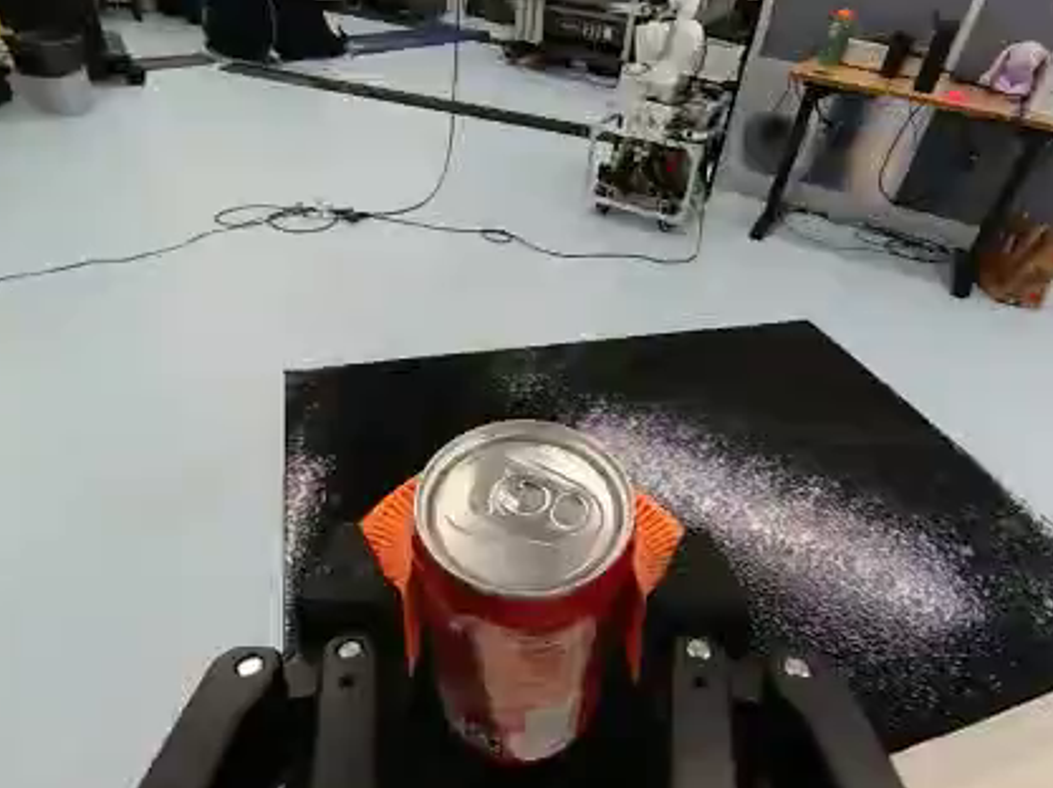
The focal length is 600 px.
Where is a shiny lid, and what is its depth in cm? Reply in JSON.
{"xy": [523, 506], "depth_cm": 16.9}
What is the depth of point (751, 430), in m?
0.44
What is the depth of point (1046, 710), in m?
0.29
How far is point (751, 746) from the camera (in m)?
0.12
